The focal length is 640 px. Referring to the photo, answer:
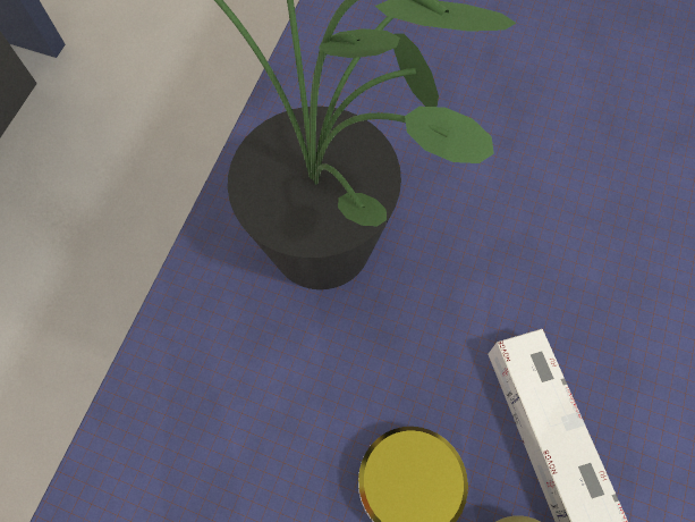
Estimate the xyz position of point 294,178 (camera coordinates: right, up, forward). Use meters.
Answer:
(-0.042, 0.065, 0.503)

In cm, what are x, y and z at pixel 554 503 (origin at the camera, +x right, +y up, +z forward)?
(16.1, -18.9, 50.6)

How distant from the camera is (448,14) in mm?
247

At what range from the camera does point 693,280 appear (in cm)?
59.9

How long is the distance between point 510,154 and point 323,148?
27.4cm

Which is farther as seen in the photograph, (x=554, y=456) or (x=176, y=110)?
(x=176, y=110)

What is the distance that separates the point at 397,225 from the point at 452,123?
26.4 centimetres

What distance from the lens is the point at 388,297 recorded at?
23.41 inches

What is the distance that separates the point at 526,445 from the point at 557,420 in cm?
4.1

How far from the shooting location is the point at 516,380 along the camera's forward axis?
1.717ft

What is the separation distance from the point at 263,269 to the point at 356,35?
0.316 meters

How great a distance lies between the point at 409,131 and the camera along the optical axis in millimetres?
366

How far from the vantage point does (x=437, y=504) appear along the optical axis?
19.37 inches

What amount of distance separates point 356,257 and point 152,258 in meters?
1.098

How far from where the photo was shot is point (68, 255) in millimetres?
1511

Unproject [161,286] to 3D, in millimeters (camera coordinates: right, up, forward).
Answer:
(-176, -24, 601)

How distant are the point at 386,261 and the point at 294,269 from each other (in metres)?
0.114

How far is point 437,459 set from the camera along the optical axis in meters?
0.505

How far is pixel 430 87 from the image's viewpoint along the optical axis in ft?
1.288
